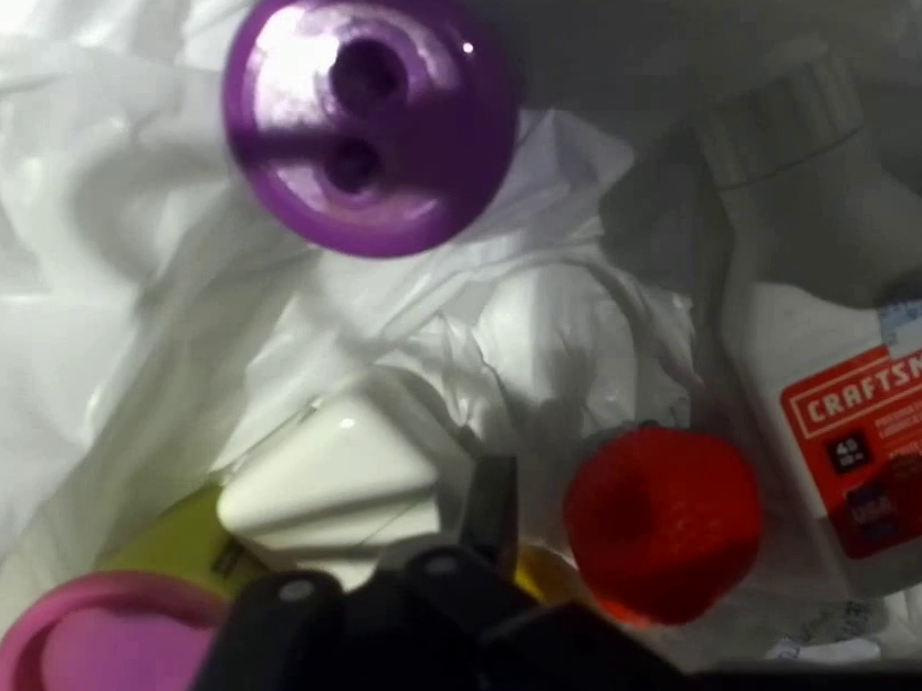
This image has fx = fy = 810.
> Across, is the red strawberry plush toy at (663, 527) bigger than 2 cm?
yes
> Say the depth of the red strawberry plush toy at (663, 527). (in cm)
17.0 cm
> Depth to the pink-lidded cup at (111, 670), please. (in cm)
15.6 cm
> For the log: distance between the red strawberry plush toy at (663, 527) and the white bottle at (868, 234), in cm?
7.2 cm
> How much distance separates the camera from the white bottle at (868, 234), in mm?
159 mm
